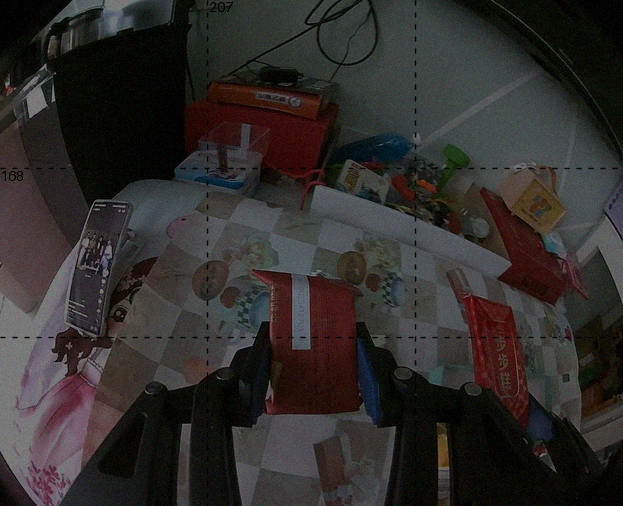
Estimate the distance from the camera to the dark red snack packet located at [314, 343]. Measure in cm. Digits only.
10.2
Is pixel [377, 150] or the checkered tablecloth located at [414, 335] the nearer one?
checkered tablecloth located at [414, 335]
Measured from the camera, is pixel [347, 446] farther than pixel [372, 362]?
Yes
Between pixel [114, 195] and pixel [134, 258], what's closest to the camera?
pixel [134, 258]
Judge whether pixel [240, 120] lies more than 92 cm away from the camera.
No
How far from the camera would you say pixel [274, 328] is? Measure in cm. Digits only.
10.4
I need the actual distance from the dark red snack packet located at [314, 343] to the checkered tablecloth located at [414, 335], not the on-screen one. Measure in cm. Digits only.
21.9
